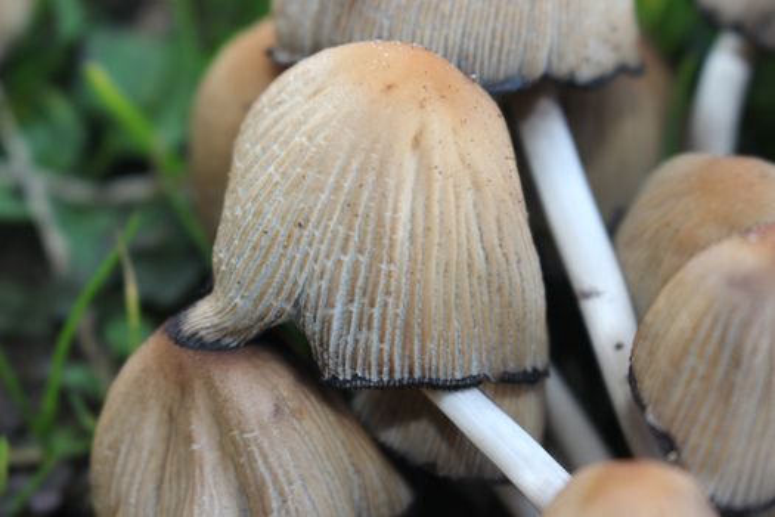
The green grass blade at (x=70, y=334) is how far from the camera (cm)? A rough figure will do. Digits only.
15

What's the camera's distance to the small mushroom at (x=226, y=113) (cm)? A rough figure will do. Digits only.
16

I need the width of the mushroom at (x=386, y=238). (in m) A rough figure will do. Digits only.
0.03

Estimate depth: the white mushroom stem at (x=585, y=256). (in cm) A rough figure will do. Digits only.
14

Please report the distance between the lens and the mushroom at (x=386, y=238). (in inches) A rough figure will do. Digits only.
5

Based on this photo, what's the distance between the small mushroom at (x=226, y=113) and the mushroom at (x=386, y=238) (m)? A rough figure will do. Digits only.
0.04

